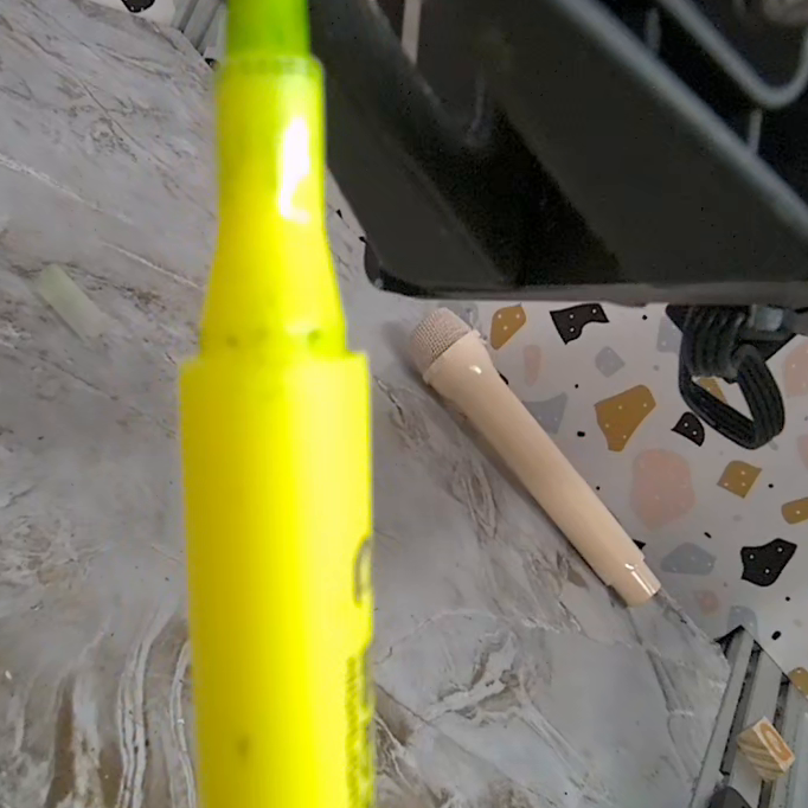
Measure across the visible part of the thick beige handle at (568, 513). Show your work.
True span: about 20.6 cm
Edge pixels: (445, 348), (636, 603)
Apparent span = sqrt((636 - 445)^2 + (603 - 348)^2) = 319 px
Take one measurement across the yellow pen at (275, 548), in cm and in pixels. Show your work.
True span: about 1.4 cm
Edge pixels: (187, 551), (368, 546)
Apparent span = sqrt((368 - 187)^2 + (551 - 546)^2) = 181 px
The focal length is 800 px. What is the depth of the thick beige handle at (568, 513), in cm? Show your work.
Depth = focal length * true span / apparent span = 800 * 20.6 / 319 = 51.7 cm
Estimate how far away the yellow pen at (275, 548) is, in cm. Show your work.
Depth = focal length * true span / apparent span = 800 * 1.4 / 181 = 6.2 cm
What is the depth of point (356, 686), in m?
0.06
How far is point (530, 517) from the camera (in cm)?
54.4
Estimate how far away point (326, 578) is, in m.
0.06
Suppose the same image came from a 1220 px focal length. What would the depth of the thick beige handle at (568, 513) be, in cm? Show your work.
Depth = focal length * true span / apparent span = 1220 * 20.6 / 319 = 78.8 cm
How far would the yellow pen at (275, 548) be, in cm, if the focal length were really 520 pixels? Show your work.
Depth = focal length * true span / apparent span = 520 * 1.4 / 181 = 4.0 cm
